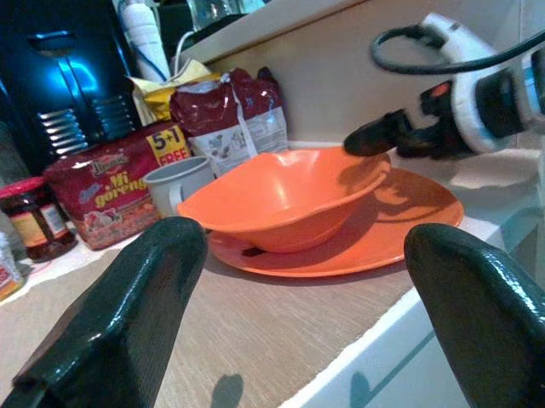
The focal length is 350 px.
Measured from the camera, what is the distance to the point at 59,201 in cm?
44.4

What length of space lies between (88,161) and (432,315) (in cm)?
44.9

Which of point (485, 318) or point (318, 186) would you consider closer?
point (485, 318)

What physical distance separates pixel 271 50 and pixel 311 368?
0.48 m

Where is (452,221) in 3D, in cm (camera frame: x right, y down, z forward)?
(13.8, 1.3, 26.8)

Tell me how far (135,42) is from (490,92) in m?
0.63

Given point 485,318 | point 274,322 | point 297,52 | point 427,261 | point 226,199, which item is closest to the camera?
point 485,318

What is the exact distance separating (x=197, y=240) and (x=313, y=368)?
14.2cm

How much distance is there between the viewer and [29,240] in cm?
45.3

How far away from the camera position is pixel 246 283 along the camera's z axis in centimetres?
29.0

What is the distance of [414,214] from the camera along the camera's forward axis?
0.995 feet

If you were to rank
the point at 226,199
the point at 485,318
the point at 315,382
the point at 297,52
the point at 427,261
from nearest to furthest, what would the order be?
the point at 485,318
the point at 427,261
the point at 315,382
the point at 226,199
the point at 297,52

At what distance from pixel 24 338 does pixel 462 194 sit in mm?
421

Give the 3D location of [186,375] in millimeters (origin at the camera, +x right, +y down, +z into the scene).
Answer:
(-56, 108, 217)

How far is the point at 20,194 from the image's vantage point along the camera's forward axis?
0.44 meters

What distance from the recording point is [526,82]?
0.20 m

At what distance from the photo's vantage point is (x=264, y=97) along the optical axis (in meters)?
0.53

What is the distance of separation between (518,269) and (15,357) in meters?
0.36

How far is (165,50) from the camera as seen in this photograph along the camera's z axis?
0.69 m

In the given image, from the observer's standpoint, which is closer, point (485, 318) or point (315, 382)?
point (485, 318)

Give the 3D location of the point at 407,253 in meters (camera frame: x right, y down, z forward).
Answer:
(0.039, 0.015, 0.101)

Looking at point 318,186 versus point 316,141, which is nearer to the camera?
point 318,186

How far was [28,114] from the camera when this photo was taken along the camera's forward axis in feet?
1.80
